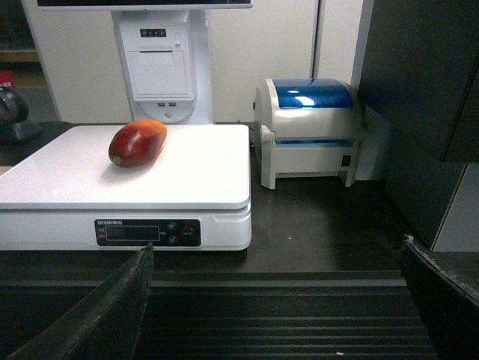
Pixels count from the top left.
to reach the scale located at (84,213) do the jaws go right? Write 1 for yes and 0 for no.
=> 0
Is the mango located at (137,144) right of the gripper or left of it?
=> left
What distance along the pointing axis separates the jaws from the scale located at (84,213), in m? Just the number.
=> 0.222
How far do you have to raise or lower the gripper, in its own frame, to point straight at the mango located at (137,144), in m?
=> 0.087 down
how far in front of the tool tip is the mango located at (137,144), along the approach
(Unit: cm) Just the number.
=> 30.6
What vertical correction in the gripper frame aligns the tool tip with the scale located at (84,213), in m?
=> 0.143 down
